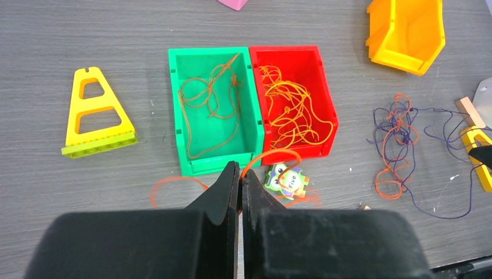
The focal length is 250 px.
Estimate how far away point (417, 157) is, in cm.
49.7
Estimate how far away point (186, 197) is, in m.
0.388
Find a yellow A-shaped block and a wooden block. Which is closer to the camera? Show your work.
Yellow A-shaped block: at (100, 140), depth ≈ 35.1 cm
Wooden block: at (474, 120), depth ≈ 53.5 cm
Depths: 35.1 < 53.5
Closer to the camera: yellow A-shaped block
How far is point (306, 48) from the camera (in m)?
0.407
